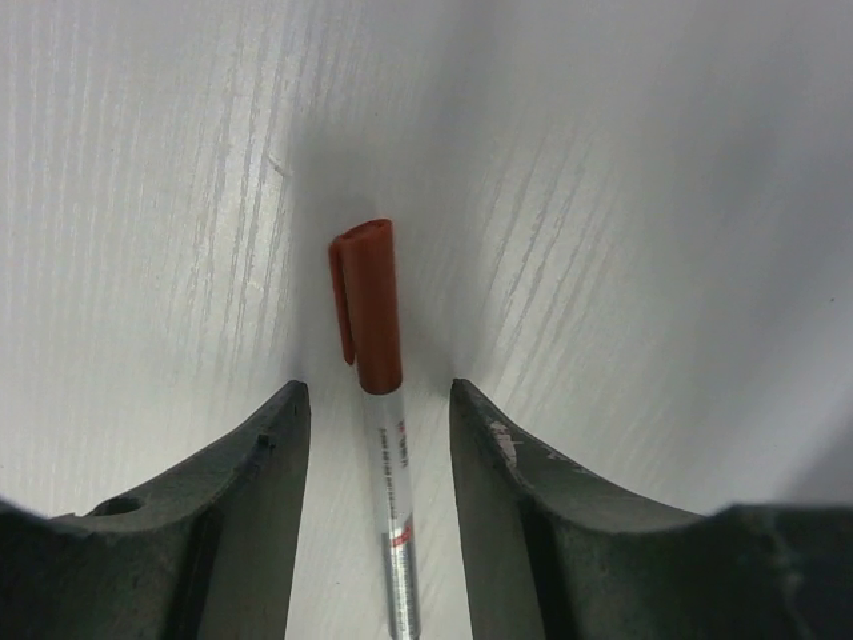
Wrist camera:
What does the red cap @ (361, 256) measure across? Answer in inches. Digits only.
0.6
